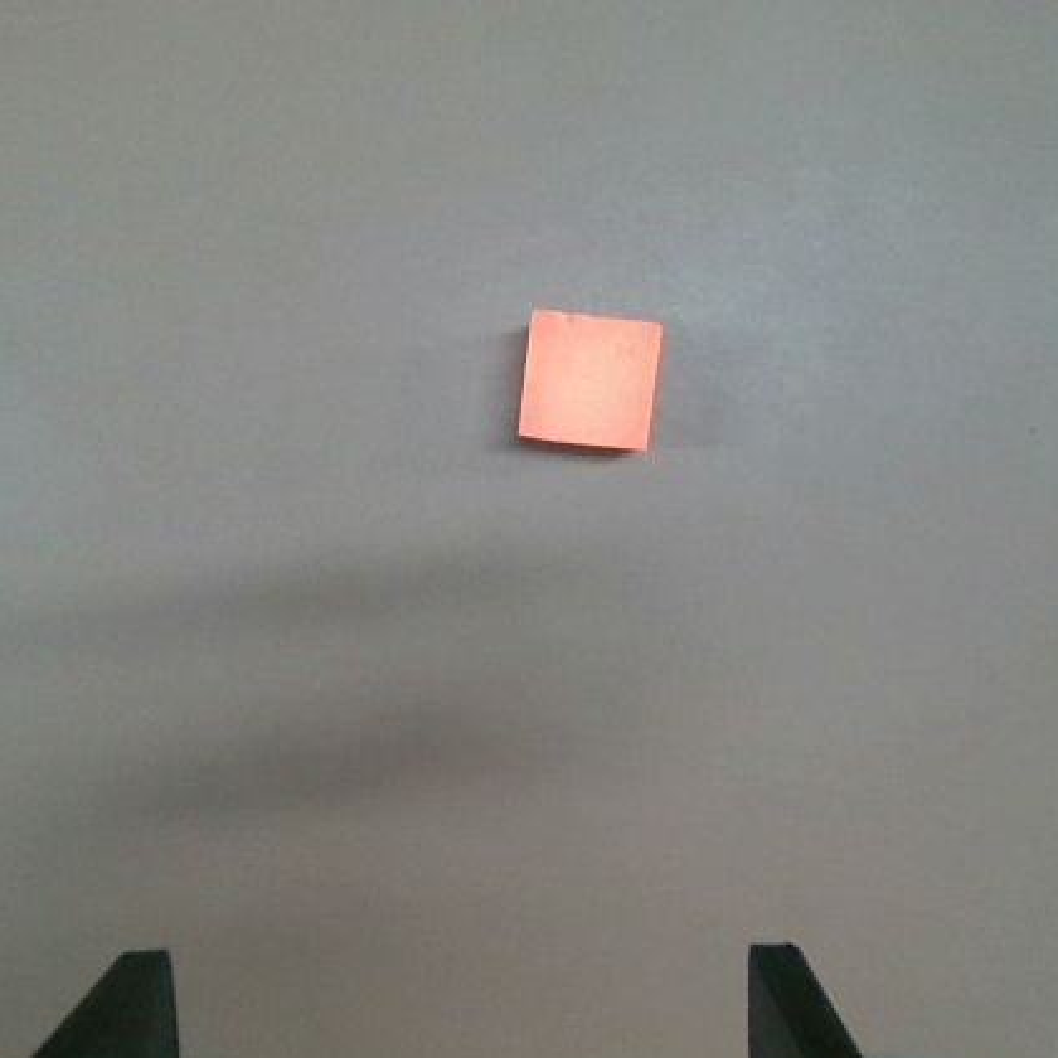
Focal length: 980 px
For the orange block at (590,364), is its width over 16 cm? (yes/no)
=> No.
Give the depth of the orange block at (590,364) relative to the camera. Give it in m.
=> Around 0.464 m.
